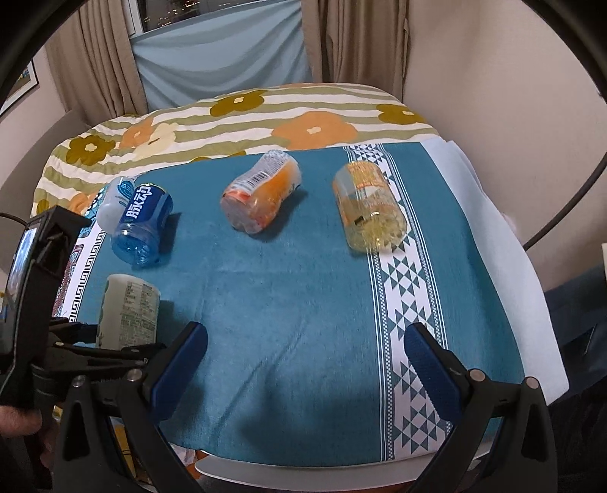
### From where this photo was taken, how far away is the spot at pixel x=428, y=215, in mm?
Maybe 260 mm.

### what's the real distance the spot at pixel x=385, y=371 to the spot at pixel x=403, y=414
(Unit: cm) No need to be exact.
It comes to 4 cm.

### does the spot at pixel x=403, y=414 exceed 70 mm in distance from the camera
Yes

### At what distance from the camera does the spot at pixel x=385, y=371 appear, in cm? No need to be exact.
About 17 cm.

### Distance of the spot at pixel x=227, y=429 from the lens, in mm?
Estimated at 151 mm.

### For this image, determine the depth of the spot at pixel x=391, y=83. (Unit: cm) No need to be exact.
Somewhere near 103 cm.

